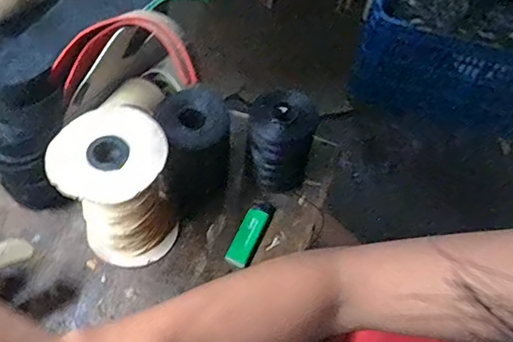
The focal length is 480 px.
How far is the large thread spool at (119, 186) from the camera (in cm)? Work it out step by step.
Endpoints: (116, 104), (116, 266)
True size: about 16.4 cm
Size in pixels = 266 - 104 = 162 px
Distance from the camera = focal length * true size / size in pixels = 480 * 16.4 / 162 = 48.6 cm
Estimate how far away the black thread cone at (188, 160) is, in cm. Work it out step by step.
Endpoints: (183, 89), (197, 212)
True size: about 13.6 cm
Size in pixels = sqrt((197 - 183)^2 + (212 - 89)^2) = 124 px
Distance from the camera = focal length * true size / size in pixels = 480 * 13.6 / 124 = 52.6 cm
